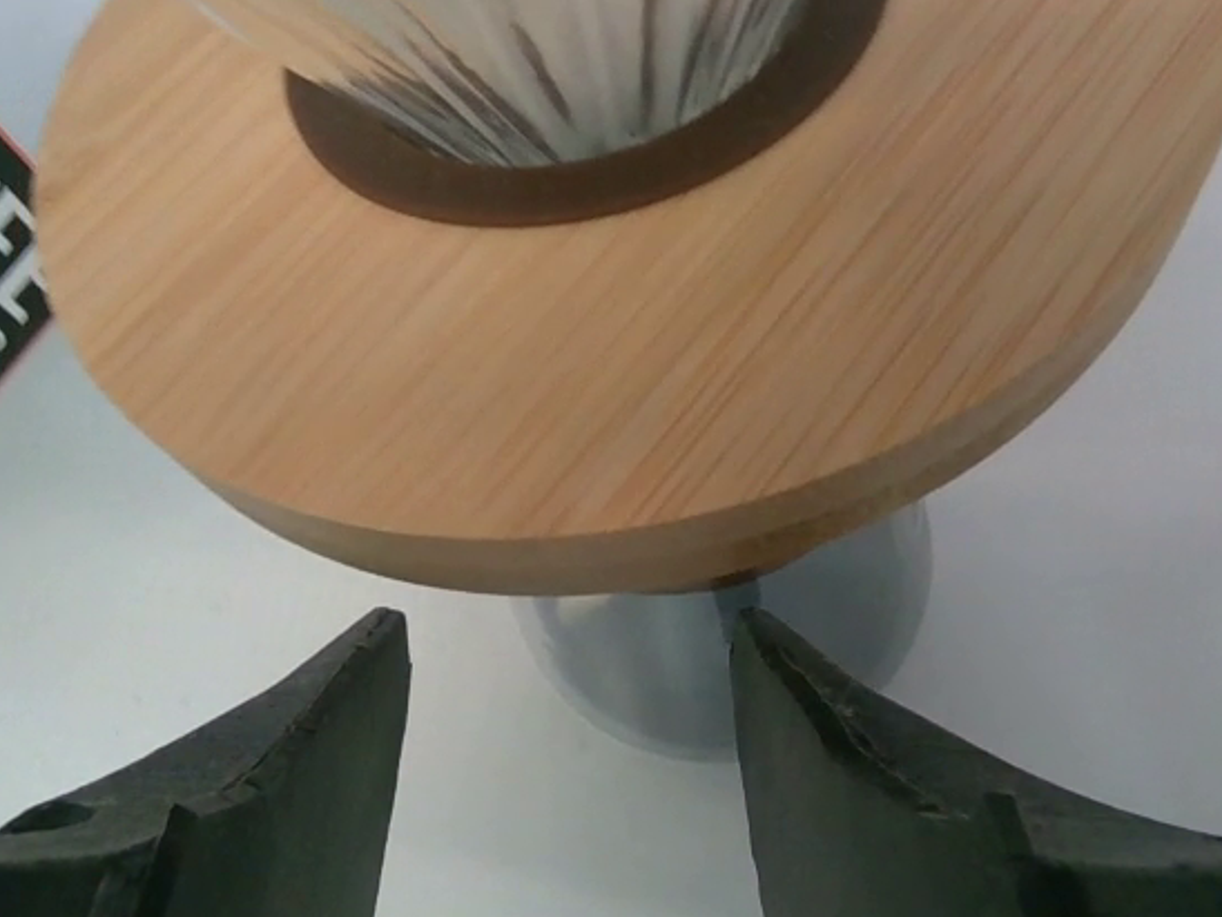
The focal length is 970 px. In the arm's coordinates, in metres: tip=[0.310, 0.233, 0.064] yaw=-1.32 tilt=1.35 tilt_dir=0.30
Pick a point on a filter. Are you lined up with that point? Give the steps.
Filter: pixel (522, 70)
Spot straight below the gripper: (571, 625)
Offset right in the picture ~ 0.013 m (measured parallel to the ground, though from here the point appears left of the landing spot)
Offset up in the picture ~ 0.023 m
Picture right, in the arm's axes = (cos(yaw), sin(yaw)) = (cos(-1.32), sin(-1.32)) = (0.248, -0.969)
Picture up, in the arm's axes = (-sin(yaw), cos(yaw)) = (0.969, 0.248)
Move = offset right * picture right + offset up * picture up = 0.013 * (0.248, -0.969) + 0.023 * (0.969, 0.248) = (0.026, -0.007) m
Target = tip + move = (0.310, 0.233) + (0.026, -0.007) = (0.336, 0.226) m
Length of the move = sqrt(0.026**2 + (-0.007)**2) = 0.027 m
Lined up (within 0.02 m)? 0.027 >= 0.02, so no
